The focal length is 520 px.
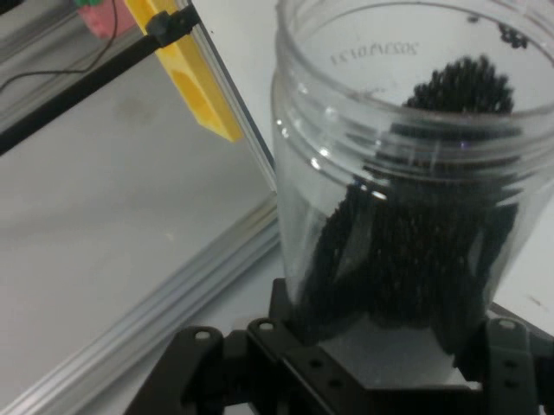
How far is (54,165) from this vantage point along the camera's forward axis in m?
1.50

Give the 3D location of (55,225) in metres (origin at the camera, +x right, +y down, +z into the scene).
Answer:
(-0.539, 0.044, 1.285)

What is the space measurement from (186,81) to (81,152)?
2.374 feet

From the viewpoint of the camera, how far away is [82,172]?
1.42m

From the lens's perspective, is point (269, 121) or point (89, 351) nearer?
point (269, 121)

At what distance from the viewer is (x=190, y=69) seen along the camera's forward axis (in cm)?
81.3

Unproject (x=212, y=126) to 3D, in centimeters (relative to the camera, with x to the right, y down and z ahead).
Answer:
(-11.6, -14.5, 94.3)

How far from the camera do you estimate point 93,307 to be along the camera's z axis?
3.388 ft

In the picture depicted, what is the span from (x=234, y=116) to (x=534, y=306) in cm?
56.4

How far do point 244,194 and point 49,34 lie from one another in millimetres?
2013

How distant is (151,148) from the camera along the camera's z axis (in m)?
1.39

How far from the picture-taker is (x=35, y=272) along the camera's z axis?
117.6 centimetres

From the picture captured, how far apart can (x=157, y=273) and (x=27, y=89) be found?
150.6cm

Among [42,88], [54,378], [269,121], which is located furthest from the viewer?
[42,88]

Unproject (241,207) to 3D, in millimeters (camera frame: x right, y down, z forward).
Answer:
(-74, 2, 1091)

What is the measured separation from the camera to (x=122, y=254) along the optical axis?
3.667 ft

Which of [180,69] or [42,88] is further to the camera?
[42,88]

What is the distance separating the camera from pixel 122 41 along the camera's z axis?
2.05 m

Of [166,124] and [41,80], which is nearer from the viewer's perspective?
[166,124]

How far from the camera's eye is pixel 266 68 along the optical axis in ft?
1.83

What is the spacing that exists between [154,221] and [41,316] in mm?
292

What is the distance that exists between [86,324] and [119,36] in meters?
1.38

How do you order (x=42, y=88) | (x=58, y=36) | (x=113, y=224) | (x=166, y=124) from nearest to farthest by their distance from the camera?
(x=113, y=224)
(x=166, y=124)
(x=42, y=88)
(x=58, y=36)
